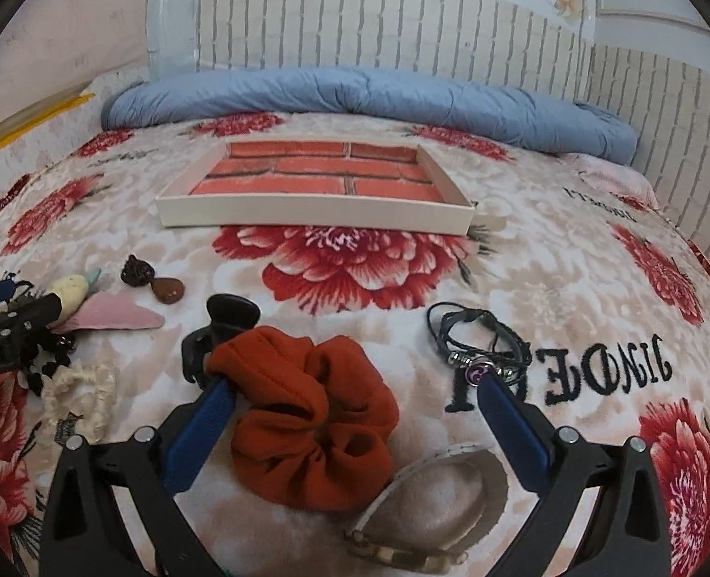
1. i need the depth for the point at (257,246)
10.0 inches.
2. Of the two, the point at (334,189) and the point at (457,85), which one is farther back?
The point at (457,85).
3. checking depth order, the point at (443,119) or the point at (361,255) nearer the camera?
The point at (361,255).
4. Depth estimate for the point at (230,254), please.
9.6 inches.
5. What is the distance between the camera and the point at (323,295)?
8.5 inches.
6. Distance between the point at (334,189) and the point at (443,119) please
23.2 inches.
